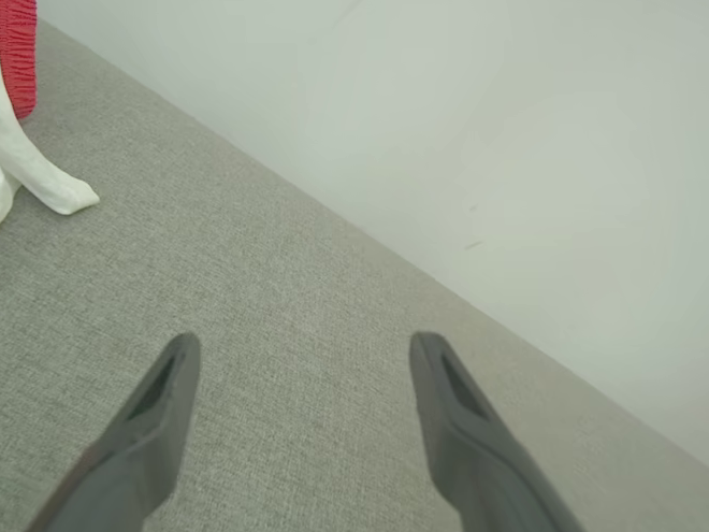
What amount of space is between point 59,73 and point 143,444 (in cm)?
36.0

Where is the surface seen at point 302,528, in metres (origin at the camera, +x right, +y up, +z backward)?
(-0.021, -0.109, -0.205)

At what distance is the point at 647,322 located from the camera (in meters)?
0.718

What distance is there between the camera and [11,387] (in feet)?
0.568

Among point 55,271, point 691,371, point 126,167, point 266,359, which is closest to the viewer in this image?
point 55,271

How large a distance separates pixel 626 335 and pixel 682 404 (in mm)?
166

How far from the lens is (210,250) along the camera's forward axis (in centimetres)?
29.7

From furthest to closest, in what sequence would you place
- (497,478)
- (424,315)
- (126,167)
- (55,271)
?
(424,315), (126,167), (55,271), (497,478)

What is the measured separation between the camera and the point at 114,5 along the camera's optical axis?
1.783ft

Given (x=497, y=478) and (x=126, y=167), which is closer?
(x=497, y=478)

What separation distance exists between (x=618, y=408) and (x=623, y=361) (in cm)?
20.3

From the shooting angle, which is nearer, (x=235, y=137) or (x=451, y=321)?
(x=451, y=321)

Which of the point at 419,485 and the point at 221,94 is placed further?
the point at 221,94

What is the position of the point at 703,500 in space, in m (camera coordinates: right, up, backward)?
(0.347, -0.233, -0.522)

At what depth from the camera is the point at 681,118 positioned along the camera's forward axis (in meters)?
0.599

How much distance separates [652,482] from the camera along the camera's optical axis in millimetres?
466

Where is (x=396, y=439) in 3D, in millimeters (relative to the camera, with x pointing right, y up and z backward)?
(23, -93, -277)

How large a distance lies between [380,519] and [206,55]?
1.657 feet

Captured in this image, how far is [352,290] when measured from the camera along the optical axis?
0.368 metres

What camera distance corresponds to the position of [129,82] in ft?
1.366

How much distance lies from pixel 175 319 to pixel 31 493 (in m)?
0.104

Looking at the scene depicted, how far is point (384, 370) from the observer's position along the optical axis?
31.6 centimetres

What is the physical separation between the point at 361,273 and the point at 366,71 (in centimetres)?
27.1
